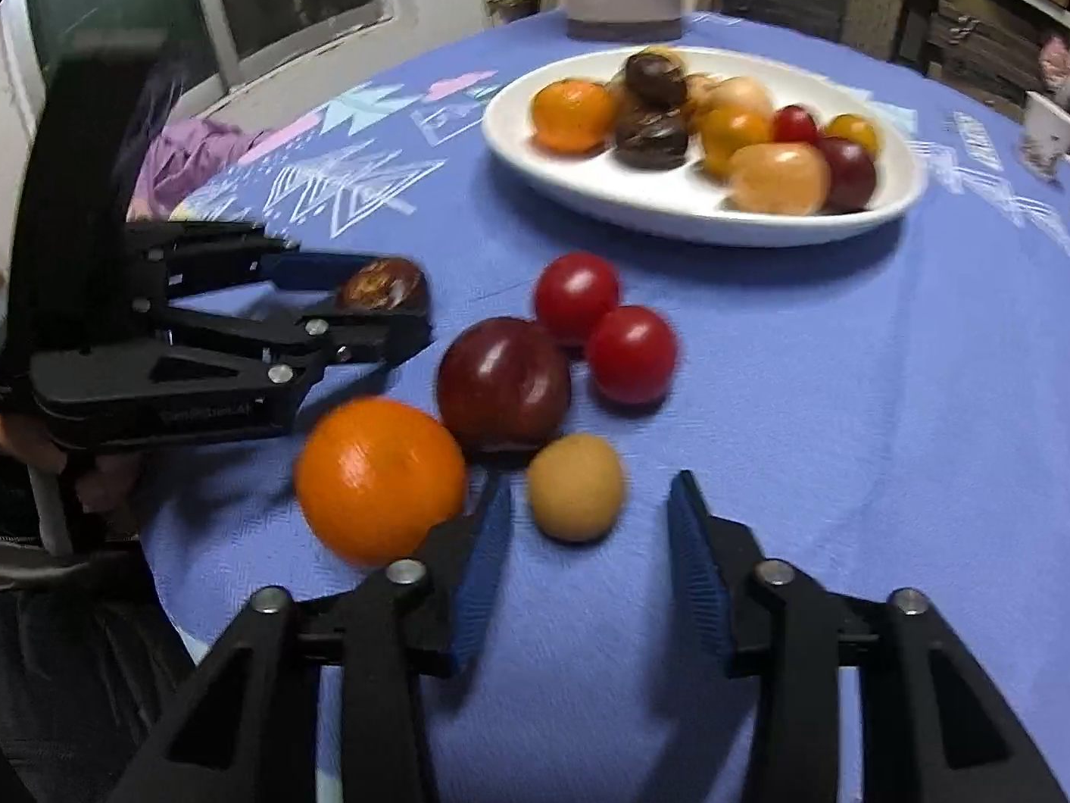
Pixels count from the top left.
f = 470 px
Estimate the dark brown fruit at pixel (504, 374)'s real width, not how big it looks in the image. Measure in cm.
4 cm
i need the depth for the purple cloth at pixel (223, 142)
Measure in cm.
61 cm
Estimate the distance that separates the purple cloth at pixel (223, 142) and the dark brown fruit at pixel (504, 374). Measure in cm.
95 cm
Tell me the distance from the camera to the dark brown fruit at pixel (504, 374). Measure in cm.
12 cm
